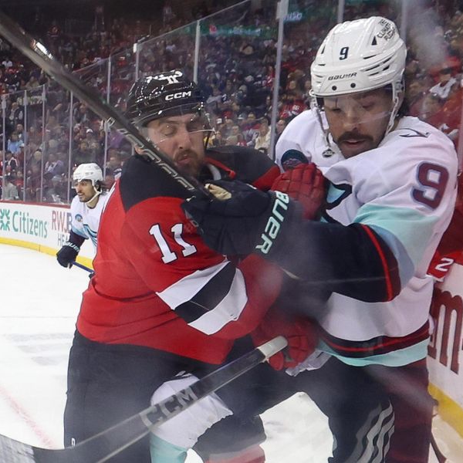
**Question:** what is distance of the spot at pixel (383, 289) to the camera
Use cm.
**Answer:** 256.4 centimetres.

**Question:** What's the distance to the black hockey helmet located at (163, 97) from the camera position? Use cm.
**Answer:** 286.1 centimetres.

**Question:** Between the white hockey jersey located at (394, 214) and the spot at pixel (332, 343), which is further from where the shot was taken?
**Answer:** The spot at pixel (332, 343).

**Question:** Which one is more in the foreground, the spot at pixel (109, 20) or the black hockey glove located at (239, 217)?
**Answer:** The black hockey glove located at (239, 217).

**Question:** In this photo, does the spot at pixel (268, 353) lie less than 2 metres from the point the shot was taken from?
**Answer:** No.

